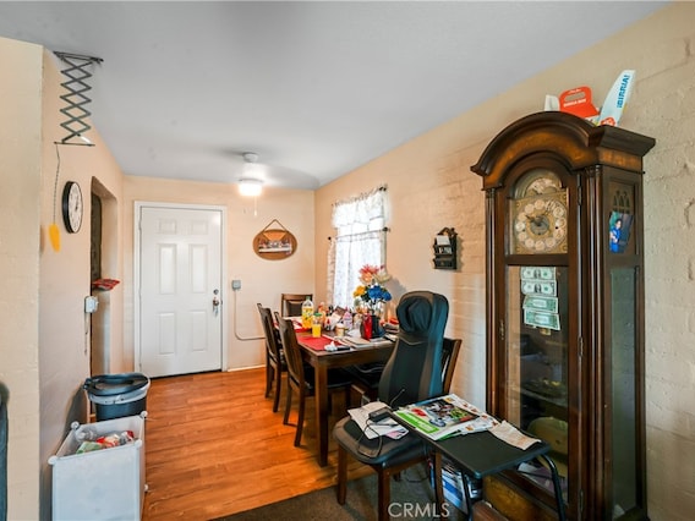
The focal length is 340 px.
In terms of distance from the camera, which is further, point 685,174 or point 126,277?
point 126,277

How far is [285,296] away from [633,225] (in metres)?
3.55

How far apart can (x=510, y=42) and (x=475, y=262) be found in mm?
1209

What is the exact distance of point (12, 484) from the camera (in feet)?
4.54

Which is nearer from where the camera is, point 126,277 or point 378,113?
point 378,113

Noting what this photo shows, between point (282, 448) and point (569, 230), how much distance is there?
2275mm

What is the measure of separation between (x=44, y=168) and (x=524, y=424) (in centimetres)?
257

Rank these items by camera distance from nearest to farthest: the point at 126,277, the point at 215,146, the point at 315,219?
the point at 215,146
the point at 126,277
the point at 315,219

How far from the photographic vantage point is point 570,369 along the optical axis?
1.40 meters

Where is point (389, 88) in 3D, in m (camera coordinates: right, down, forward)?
(0.24, -1.00, 1.98)

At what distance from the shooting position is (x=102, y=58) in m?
1.60

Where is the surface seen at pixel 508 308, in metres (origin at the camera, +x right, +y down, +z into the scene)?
(0.77, 0.23, 1.66)

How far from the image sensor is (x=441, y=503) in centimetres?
178

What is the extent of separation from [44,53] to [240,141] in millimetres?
1374

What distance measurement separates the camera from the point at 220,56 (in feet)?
5.34

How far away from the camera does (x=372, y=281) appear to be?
303cm

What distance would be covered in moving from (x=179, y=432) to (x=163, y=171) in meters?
2.65

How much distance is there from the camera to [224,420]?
2.86 metres

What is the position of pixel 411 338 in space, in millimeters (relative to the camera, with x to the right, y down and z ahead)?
(355, 437, 1916)

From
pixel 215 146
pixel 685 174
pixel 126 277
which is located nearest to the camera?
pixel 685 174

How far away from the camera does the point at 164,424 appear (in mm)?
2751

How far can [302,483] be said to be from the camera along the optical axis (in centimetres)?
206

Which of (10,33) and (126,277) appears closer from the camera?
(10,33)
